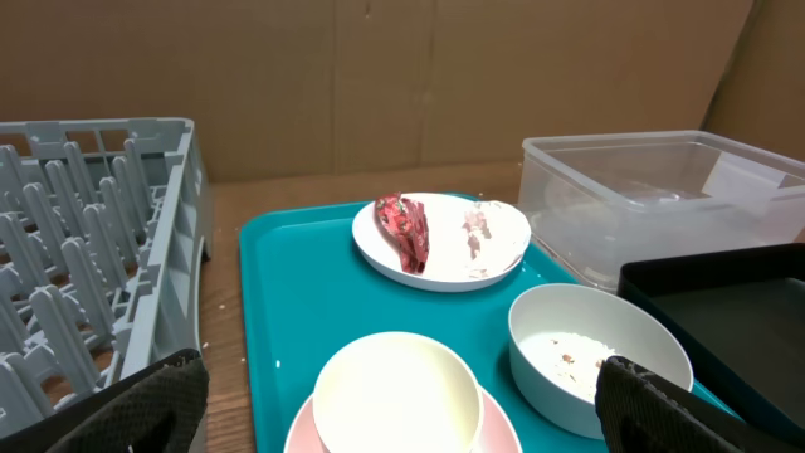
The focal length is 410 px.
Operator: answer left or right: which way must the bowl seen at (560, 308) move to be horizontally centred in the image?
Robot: Left.
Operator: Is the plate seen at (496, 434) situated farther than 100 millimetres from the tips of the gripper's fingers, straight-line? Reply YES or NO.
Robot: YES.
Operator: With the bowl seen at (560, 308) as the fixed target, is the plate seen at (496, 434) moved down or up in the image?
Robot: Up.
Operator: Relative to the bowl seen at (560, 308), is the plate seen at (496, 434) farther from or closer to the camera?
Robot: Closer.
